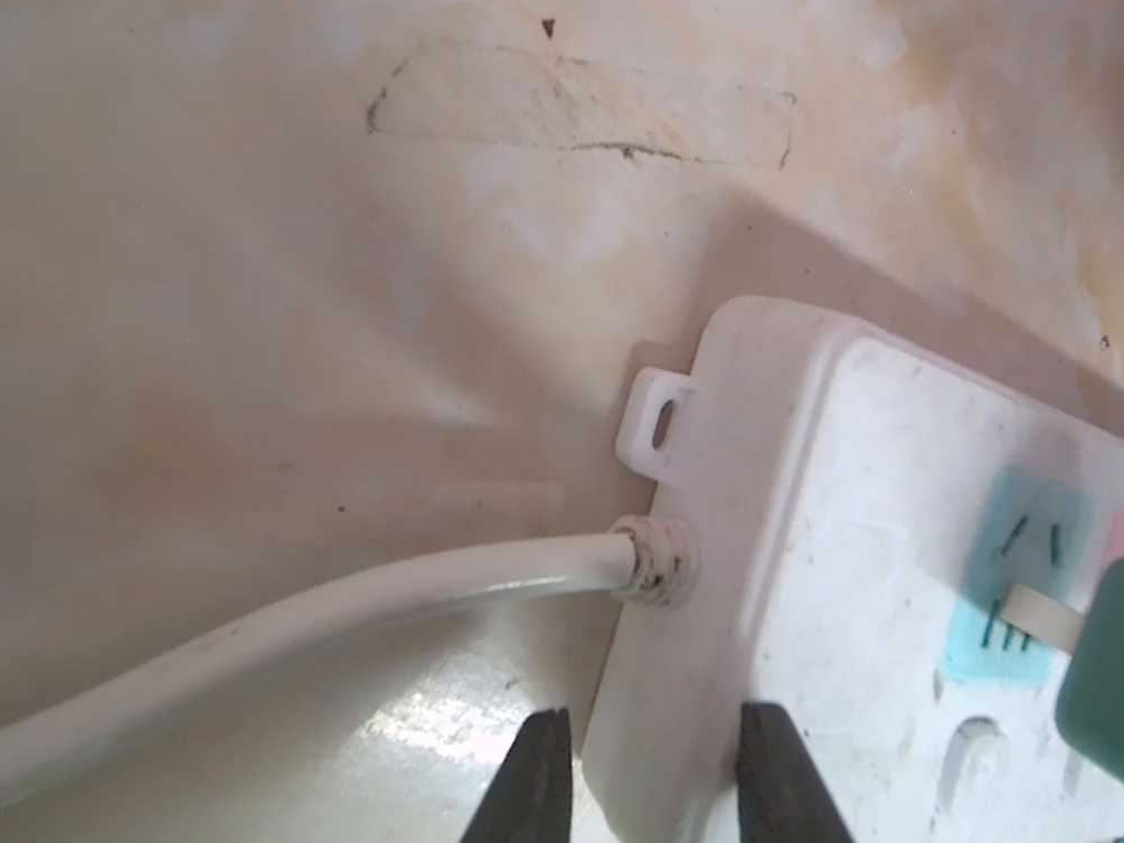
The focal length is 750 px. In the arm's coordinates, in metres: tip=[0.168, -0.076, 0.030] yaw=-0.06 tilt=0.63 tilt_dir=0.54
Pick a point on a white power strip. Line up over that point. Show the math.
White power strip: at (871, 483)
Going straight down, the gripper lands at: (554, 657)
Gap right in the picture ≈ 0.035 m
Gap up in the picture ≈ 0.029 m
Picture right, in the arm's axes = (cos(yaw), sin(yaw)) = (cos(-0.06), sin(-0.06)) = (0.998, -0.060)
Picture up, in the arm's axes = (-sin(yaw), cos(yaw)) = (0.060, 0.998)
Move = gap right × picture right + gap up × picture up = 0.035 × (0.998, -0.060) + 0.029 × (0.060, 0.998) = (0.037, 0.027) m
New position = tip + move = (0.168, -0.076) + (0.037, 0.027) = (0.205, -0.049) m
Length of the move = √(0.037² + 0.027²) = 0.046 m
Lined up before the move (within 0.02 m)? 0.046 ≥ 0.02, so no
